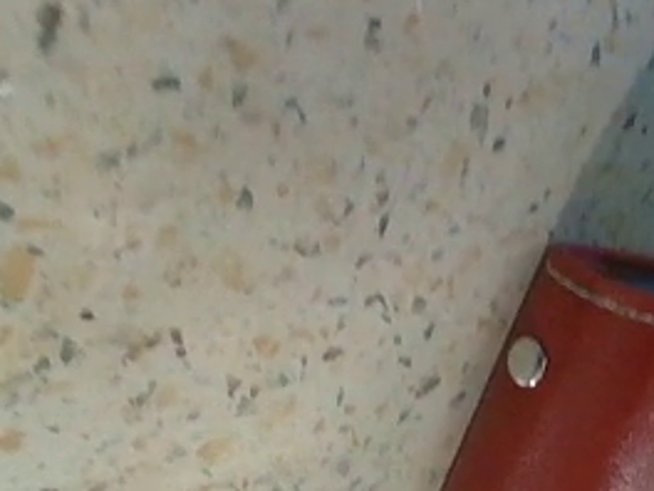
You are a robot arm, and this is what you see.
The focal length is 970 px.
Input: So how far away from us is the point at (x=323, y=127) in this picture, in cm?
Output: 10.8 centimetres
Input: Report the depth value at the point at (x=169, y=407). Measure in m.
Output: 0.115 metres
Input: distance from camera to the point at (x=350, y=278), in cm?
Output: 12.1 centimetres
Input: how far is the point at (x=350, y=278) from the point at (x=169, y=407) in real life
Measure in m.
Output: 0.026 metres
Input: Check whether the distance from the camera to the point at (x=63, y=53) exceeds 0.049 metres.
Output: Yep
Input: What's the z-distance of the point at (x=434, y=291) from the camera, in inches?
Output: 5.2 inches
